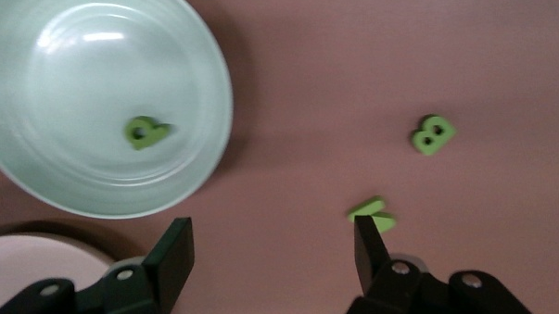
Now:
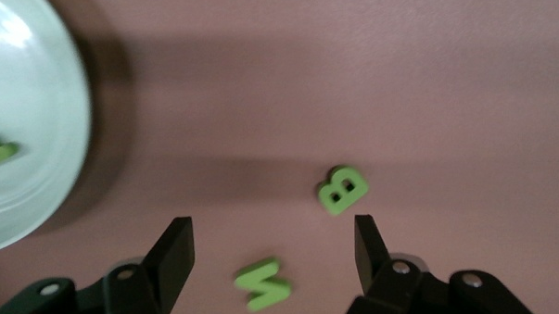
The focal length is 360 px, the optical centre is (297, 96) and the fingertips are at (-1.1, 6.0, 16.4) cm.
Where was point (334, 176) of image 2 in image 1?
[424, 124]
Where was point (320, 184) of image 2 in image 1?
[413, 132]
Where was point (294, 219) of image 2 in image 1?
[394, 163]
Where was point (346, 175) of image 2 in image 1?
[435, 122]
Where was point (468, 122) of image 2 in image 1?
[537, 62]
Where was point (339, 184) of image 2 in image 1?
[430, 130]
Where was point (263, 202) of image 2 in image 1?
[368, 151]
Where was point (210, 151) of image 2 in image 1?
[322, 113]
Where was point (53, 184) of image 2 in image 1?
[201, 154]
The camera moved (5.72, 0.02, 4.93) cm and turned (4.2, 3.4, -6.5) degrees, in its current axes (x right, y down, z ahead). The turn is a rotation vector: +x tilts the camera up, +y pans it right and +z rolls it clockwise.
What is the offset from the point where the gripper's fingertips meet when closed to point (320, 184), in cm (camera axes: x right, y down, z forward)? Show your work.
Match in image 1: (413, 132)
Lens distortion: small
Corrected for the turn = (413, 132) rotated by (-4.2, -3.4, 6.5) degrees = (385, 170)
Parallax in x = 385 − 320 = 65 px
Pixels from centre = 385 − 297 = 88 px
Depth = (focal length × move right − pixels from centre × move ahead) / parallax = (360 × 5.72 − 88 × 4.93) / 65 = (2059.2 − 433.84) / 65 = 1625.36 / 65 = 25.0 cm
Right of the camera = (x − centre x) × depth / focal length = (320 − 297) × 25.0 / 360 = 1.6 cm
Down from the camera = (y − centre y) × depth / focal length = (184 − 96) × 25.0 / 360 = 6.1 cm
From the fingertips = (right, down, depth) − fingertips = (1.6, 6.1, 25.0) − (-1.1, 6.0, 16.4) = (2.7, 0.1, 8.6) cm
Between the fingers? no
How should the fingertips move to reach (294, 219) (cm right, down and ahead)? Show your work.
Match in image 1: (394, 163)
Lens distortion: small
Corrected for the turn = (394, 163) rotated by (-4.2, -3.4, 6.5) degrees = (363, 199)
Parallax in x = 363 − 294 = 69 px
Pixels from centre = 363 − 297 = 66 px
Depth = (focal length × move right − pixels from centre × move ahead) / parallax = (360 × 5.72 − 66 × 4.93) / 69 = (2059.2 − 325.38) / 69 = 1733.82 / 69 = 25.1 cm
Right of the camera = (x − centre x) × depth / focal length = (294 − 297) × 25.1 / 360 = -0.2 cm
Down from the camera = (y − centre y) × depth / focal length = (219 − 96) × 25.1 / 360 = 8.6 cm
From the fingertips = (right, down, depth) − fingertips = (-0.2, 8.6, 25.1) − (-1.1, 6.0, 16.4) = (0.9, 2.6, 8.7) cm
Between the fingers? no
